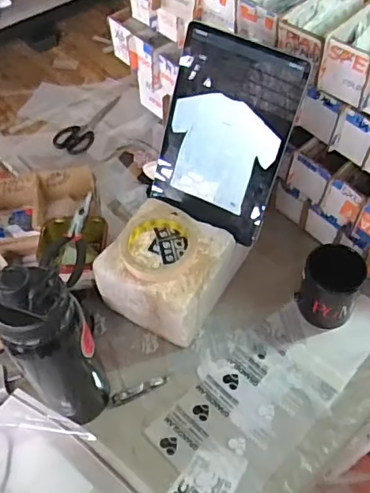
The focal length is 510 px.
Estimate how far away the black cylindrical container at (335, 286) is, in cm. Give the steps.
Edge pixels: (346, 245), (312, 325)
Actual span parallel to the image plane ≈ 12.0 cm
Apparent span = √((346 - 312)² + (325 - 245)²) = 87 px
Distance = focal length × actual span / apparent span = 510 × 12.0 / 87 = 70.3 cm
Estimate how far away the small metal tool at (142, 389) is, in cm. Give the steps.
Edge pixels: (110, 403), (167, 377)
Actual span parallel to the image plane ≈ 8.1 cm
Apparent span = √((167 - 110)² + (403 - 377)²) = 63 px
Distance = focal length × actual span / apparent span = 510 × 8.1 / 63 = 65.6 cm
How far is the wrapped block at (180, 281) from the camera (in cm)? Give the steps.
Edge pixels: (195, 220), (131, 321)
Actual span parallel to the image plane ≈ 16.4 cm
Apparent span = √((195 - 131)² + (321 - 220)²) = 120 px
Distance = focal length × actual span / apparent span = 510 × 16.4 / 120 = 69.7 cm
